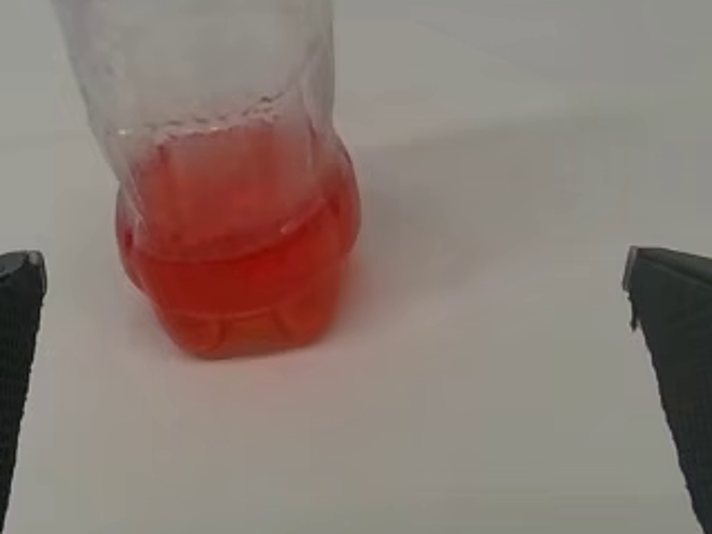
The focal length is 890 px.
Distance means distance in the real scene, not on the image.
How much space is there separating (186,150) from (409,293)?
0.078 metres

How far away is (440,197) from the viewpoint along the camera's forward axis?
265 millimetres

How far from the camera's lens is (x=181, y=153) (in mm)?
184

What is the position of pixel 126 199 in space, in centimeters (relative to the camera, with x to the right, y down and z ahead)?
(-5.4, -1.6, 20.3)

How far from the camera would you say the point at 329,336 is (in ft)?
0.745

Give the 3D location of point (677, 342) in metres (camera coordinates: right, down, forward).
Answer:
(0.033, 0.008, 0.096)

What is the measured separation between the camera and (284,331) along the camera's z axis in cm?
21.8

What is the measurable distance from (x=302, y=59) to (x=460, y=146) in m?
0.109

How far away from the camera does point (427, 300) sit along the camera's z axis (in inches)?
9.18

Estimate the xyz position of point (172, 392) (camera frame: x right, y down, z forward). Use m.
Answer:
(-0.045, 0.031, 0.218)

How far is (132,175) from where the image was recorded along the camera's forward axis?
19.0 cm

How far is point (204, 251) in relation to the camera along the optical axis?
0.645ft

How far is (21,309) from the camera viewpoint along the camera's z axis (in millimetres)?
94

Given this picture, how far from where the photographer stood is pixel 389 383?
213mm
